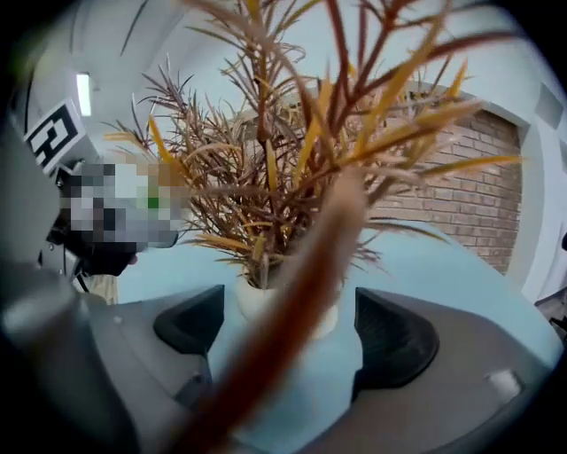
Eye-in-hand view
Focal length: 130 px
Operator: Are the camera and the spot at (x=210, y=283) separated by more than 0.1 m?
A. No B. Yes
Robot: B.
